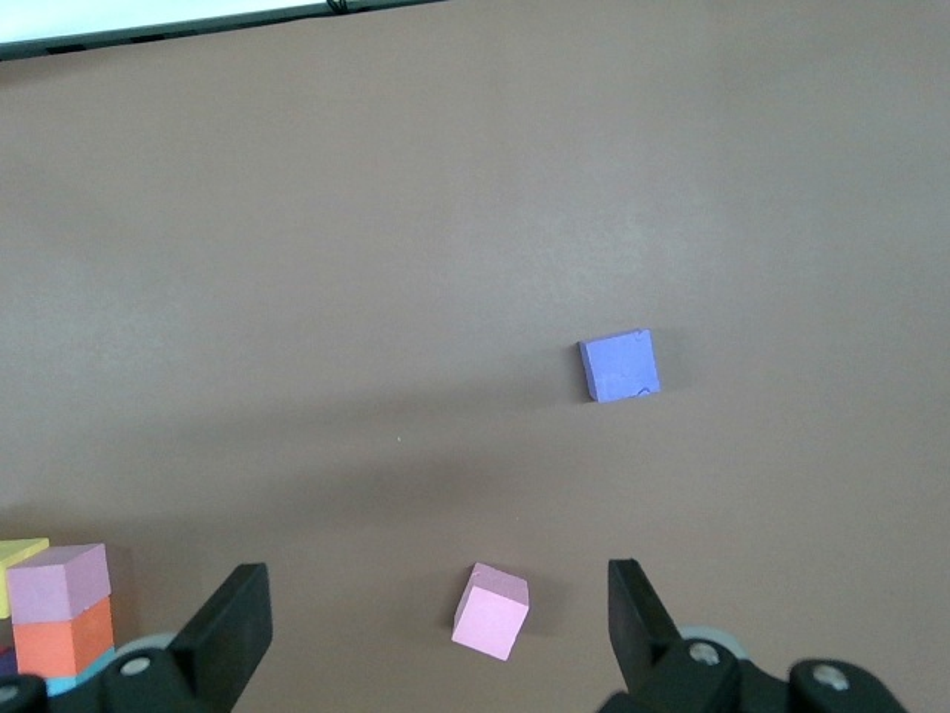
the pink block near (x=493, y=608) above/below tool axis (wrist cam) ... 23.0 cm down.
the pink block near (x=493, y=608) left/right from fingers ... 2.9 cm to the right.
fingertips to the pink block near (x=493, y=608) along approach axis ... 37.4 cm.
